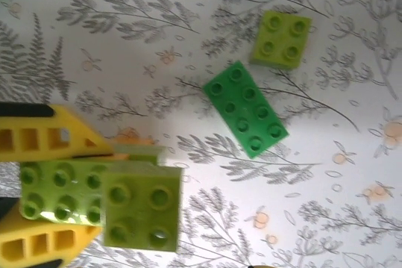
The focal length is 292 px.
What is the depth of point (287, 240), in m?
0.236
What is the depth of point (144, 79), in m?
0.228
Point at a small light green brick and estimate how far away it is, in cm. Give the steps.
Position in the image: (283, 39)
Opposite edges: (257, 34), (305, 45)
Size in the image = sqrt((305 - 257)^2 + (45 - 34)^2) = 49 px
Physical size ≈ 3.2 cm
Depth = focal length * physical size / size in the image = 292 * 3.2 / 49 = 19.1 cm
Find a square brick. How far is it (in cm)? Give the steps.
Position in the image: (141, 214)
Opposite edges: (102, 202), (179, 209)
Size in the image = sqrt((179 - 102)^2 + (209 - 202)^2) = 77 px
Physical size ≈ 3.1 cm
Depth = focal length * physical size / size in the image = 292 * 3.1 / 77 = 11.8 cm
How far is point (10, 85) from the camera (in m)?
0.242
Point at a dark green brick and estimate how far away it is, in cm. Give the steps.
Position in the image: (245, 118)
Opposite edges: (220, 73), (270, 146)
Size in the image = sqrt((270 - 220)^2 + (146 - 73)^2) = 88 px
Physical size ≈ 6.3 cm
Depth = focal length * physical size / size in the image = 292 * 6.3 / 88 = 20.9 cm
